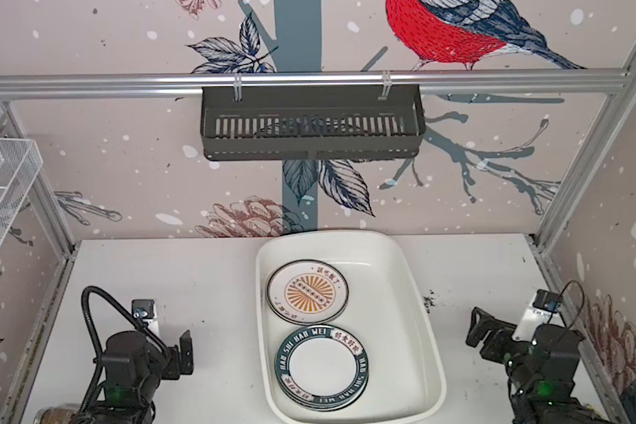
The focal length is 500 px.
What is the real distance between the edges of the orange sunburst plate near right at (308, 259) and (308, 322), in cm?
15.9
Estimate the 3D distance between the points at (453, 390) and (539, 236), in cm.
53.0
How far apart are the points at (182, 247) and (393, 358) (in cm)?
58.3
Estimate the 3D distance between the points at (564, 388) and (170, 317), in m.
0.744
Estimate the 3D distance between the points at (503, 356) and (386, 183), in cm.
50.7
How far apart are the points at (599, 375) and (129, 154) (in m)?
1.103
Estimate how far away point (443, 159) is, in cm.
111.2
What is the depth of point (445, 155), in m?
1.104
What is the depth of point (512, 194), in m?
1.176
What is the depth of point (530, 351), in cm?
72.8
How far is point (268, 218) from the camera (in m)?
1.235
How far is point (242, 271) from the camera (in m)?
1.184
